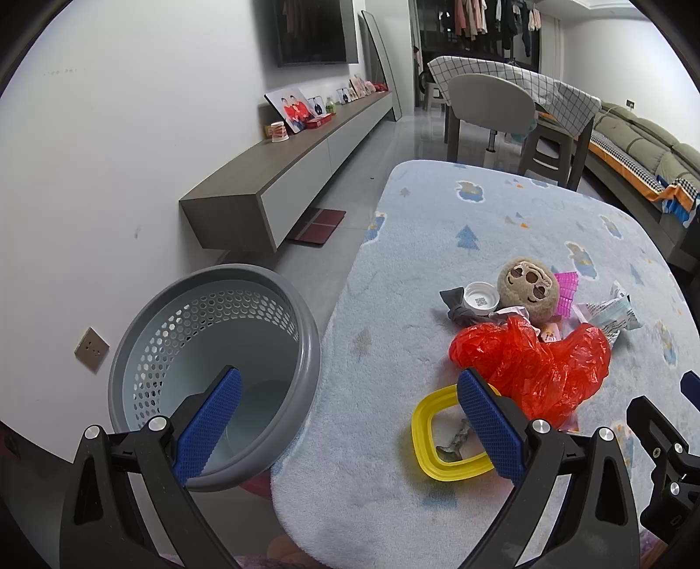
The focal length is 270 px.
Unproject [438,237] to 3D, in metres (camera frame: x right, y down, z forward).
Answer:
(0.120, -0.076, 0.348)

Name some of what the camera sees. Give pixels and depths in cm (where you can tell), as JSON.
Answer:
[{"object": "crumpled red plastic bag", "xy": [536, 366], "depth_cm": 14.6}, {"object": "white cap", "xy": [480, 299], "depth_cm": 26.9}, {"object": "yellow ring lid", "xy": [442, 438]}, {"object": "chair", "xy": [490, 105], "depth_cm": 73.5}, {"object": "grey perforated bin", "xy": [210, 359], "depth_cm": 37.8}, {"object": "pale blue wrapper", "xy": [613, 313]}]

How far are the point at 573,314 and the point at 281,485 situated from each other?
1.164ft

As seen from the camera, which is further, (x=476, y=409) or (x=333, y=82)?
(x=333, y=82)

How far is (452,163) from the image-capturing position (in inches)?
20.82

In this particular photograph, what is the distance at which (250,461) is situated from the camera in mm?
163

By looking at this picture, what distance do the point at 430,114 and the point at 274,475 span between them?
407.4 centimetres

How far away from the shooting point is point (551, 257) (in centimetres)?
30.9

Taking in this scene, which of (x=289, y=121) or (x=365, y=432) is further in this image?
(x=289, y=121)

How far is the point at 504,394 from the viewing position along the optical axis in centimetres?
16.9

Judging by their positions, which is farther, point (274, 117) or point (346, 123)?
point (346, 123)

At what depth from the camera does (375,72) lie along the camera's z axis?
227.9cm

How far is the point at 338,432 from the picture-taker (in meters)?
0.194

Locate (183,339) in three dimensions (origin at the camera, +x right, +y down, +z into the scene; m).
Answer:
(-0.247, 0.069, 0.337)

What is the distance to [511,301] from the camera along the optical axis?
23.3cm

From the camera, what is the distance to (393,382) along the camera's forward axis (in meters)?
0.220

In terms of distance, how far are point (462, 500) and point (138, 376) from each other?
0.378 meters

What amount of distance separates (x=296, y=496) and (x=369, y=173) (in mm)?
1653
